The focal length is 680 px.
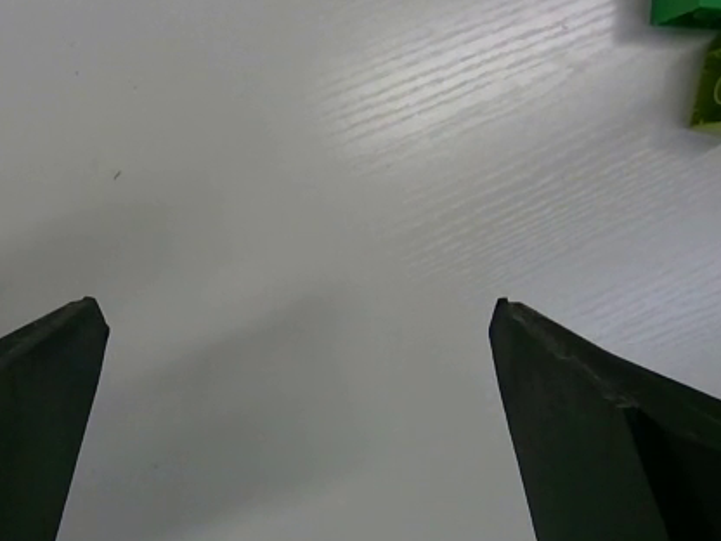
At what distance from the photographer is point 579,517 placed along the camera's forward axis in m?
0.11

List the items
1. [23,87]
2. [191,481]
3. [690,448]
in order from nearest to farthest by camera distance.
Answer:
[690,448] → [23,87] → [191,481]

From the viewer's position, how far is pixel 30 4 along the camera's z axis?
0.24m

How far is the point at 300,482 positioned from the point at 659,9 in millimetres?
235

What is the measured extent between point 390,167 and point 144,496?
16.2cm

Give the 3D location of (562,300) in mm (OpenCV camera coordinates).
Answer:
(82, 12, 281)

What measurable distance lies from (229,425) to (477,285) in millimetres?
113

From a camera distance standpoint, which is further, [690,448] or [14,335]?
[14,335]

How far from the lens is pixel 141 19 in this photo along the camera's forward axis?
24.4 centimetres

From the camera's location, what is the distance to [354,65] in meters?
0.26

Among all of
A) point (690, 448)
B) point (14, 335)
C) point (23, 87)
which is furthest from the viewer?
point (23, 87)

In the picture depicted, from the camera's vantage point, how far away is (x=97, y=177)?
0.25 meters

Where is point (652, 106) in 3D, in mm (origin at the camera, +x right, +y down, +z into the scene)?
(117, -66, 275)

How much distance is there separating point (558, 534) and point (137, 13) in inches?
8.72

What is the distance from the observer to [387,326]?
0.895 ft

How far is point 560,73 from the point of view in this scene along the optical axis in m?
0.27

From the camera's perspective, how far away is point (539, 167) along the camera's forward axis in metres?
0.27

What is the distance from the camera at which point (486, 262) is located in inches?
10.81

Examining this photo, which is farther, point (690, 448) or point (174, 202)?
point (174, 202)

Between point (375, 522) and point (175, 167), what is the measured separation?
16.4 centimetres

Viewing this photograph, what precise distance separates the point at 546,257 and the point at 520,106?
0.06m

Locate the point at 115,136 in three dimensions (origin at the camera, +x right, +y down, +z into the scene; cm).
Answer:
(-9.2, -5.1, 24.8)

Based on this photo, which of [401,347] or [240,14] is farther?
[401,347]
